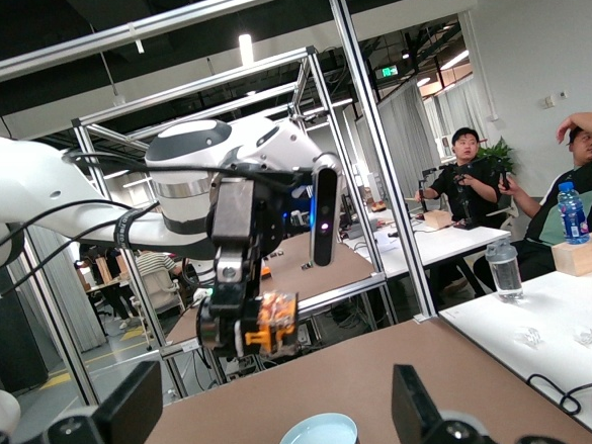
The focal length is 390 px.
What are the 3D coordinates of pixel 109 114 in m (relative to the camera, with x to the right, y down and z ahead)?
(-0.954, -0.550, 2.032)

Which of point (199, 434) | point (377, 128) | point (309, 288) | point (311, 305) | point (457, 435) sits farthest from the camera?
point (309, 288)

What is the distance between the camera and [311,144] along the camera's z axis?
422mm

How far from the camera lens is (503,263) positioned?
1.210 metres

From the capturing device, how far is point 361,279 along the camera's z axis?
6.595 ft

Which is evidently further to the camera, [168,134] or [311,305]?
[311,305]

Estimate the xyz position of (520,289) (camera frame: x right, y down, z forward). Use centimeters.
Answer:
(72.4, 21.8, 123.2)

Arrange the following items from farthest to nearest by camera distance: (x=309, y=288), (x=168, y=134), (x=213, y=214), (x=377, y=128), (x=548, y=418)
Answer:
(x=309, y=288)
(x=377, y=128)
(x=548, y=418)
(x=168, y=134)
(x=213, y=214)

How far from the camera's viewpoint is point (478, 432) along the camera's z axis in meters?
0.101

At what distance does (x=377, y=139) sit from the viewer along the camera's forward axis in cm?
127.2

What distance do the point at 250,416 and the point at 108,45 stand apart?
1214 mm

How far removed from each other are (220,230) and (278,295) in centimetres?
8.8

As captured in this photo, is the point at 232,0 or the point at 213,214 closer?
the point at 213,214

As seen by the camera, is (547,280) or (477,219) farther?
(477,219)

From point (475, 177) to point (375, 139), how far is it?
5.591 feet

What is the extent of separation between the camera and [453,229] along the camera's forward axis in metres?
2.467

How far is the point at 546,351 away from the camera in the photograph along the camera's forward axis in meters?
0.930

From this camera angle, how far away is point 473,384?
0.898m

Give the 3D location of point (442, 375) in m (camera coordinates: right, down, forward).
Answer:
(0.372, 0.390, 0.972)

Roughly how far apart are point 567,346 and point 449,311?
0.417 metres

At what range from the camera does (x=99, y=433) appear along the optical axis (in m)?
0.110

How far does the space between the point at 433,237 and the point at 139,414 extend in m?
2.479

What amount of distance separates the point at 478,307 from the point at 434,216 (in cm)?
147.4
